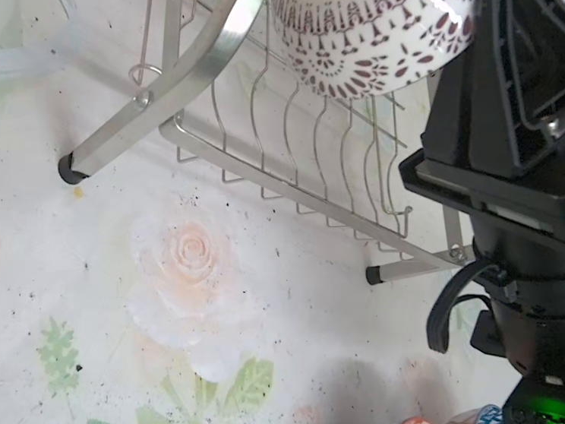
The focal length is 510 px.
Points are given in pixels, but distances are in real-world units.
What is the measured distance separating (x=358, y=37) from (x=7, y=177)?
177 millimetres

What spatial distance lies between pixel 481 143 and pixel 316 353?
0.23 metres

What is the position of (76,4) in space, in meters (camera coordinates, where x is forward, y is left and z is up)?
(0.297, 0.128, 0.120)

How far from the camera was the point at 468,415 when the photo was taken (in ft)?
1.58

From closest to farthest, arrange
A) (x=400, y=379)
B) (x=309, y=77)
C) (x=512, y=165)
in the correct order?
(x=512, y=165), (x=309, y=77), (x=400, y=379)

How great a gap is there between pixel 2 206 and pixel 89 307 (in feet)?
0.22

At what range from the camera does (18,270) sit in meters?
0.23

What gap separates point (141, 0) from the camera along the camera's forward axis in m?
0.34

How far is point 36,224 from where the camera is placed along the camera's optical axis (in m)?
0.25

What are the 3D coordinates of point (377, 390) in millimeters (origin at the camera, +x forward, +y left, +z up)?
(464, -75, -143)

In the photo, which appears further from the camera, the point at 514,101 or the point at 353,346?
the point at 353,346

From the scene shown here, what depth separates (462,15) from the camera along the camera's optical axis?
0.22 metres

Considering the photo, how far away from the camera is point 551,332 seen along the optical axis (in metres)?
0.28

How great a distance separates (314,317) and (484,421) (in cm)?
17.5

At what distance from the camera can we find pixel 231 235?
0.36 meters

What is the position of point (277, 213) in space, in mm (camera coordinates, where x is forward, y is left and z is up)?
(410, 8, -1)

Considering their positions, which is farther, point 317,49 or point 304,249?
point 304,249

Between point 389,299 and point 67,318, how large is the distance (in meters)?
0.34

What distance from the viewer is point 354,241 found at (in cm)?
48.8

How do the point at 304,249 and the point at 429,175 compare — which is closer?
the point at 429,175

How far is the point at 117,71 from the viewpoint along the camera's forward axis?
0.31m

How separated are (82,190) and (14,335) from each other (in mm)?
83

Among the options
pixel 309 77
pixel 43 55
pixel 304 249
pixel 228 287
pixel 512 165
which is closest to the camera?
pixel 512 165
